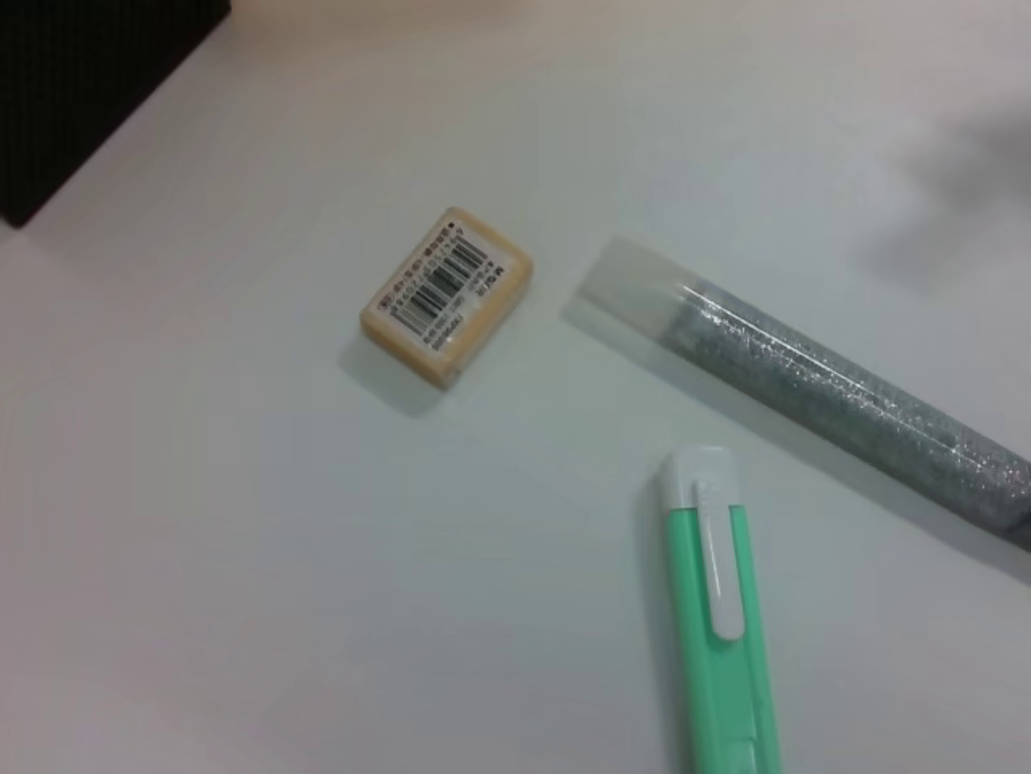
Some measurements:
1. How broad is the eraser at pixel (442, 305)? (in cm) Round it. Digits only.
2
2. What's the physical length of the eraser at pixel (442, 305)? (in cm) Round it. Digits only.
3
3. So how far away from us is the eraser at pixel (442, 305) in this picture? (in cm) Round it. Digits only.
20
